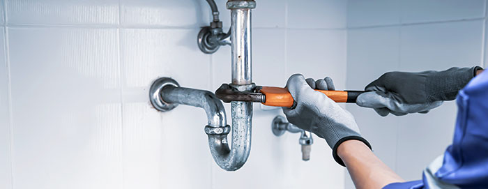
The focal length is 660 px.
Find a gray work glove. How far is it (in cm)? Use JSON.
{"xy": [415, 90], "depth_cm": 112.8}
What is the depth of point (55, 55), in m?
1.10
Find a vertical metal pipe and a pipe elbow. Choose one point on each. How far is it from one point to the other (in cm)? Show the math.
Vertical metal pipe: pixel (241, 46), depth: about 109.1 cm
Pipe elbow: pixel (218, 124), depth: about 112.4 cm
Offset across the image: about 13.7 cm
Depth offset = 112.4 - 109.1 = 3.3 cm
Total distance = sqrt(offset across the image^2 + depth offset^2) = sqrt(13.7^2 + 3.3^2) = 14.1 cm
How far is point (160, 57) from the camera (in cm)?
122.3
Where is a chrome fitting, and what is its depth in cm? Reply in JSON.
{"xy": [157, 93], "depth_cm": 122.1}
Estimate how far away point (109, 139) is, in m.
1.18
